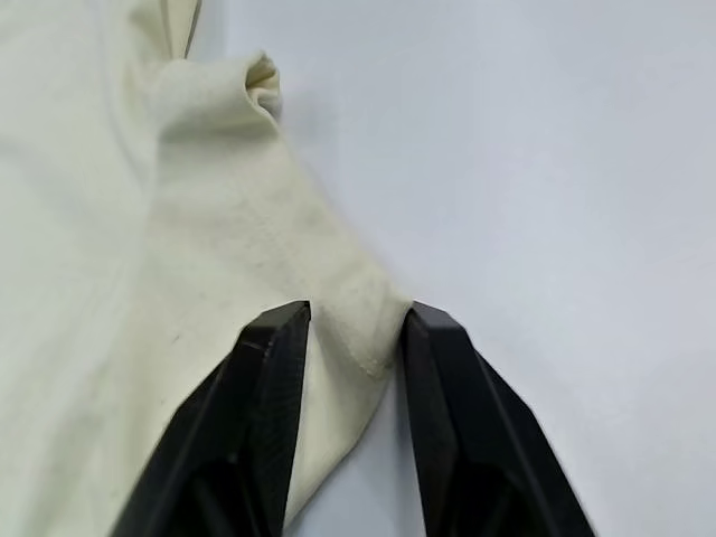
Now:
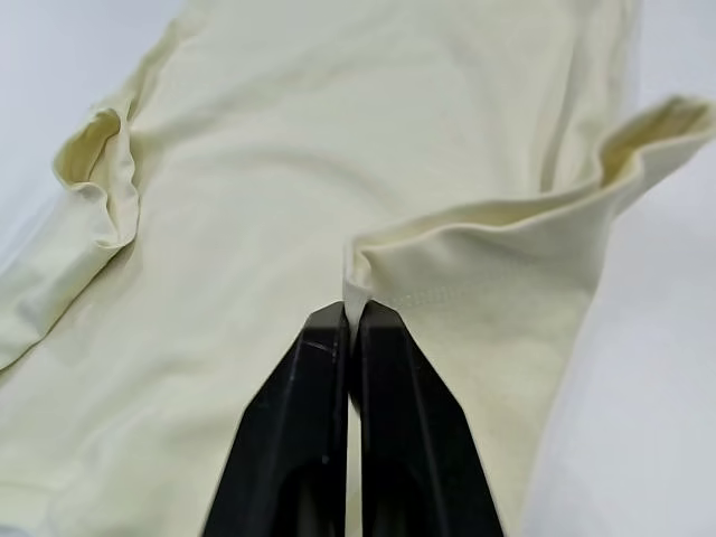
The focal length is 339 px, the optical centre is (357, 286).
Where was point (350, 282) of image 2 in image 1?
moved
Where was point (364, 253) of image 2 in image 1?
moved
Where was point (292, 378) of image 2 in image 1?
on the gripper
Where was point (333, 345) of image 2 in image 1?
on the gripper
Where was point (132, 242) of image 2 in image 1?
out of view
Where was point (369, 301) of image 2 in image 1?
on the gripper
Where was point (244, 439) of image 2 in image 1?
on the gripper
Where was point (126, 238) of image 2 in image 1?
out of view
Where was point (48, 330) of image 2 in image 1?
out of view
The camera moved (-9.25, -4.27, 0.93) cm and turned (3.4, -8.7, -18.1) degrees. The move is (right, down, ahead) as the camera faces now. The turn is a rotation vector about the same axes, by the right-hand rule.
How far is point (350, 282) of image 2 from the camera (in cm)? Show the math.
Match in image 1: it moved, so can't triangulate
Depth by eye ≈ 9.5 cm
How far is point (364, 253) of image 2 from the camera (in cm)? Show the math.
Match in image 1: it moved, so can't triangulate
Depth by eye ≈ 9.9 cm
